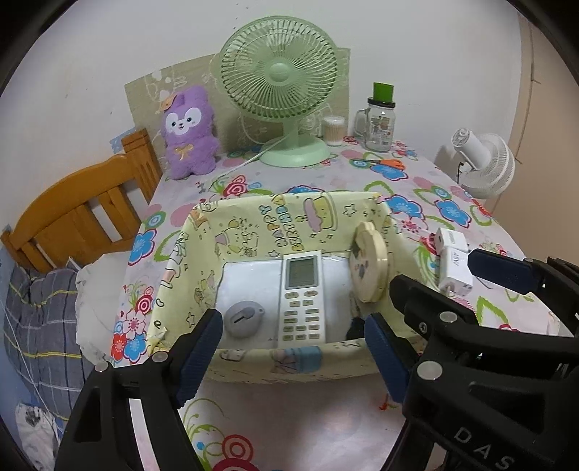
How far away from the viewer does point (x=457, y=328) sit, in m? 0.058
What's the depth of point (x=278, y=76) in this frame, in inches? 10.9
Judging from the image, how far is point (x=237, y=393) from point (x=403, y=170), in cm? 52.1
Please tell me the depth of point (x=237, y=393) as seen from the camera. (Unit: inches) 7.0
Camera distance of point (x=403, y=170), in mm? 442
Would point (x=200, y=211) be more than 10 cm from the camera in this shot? yes
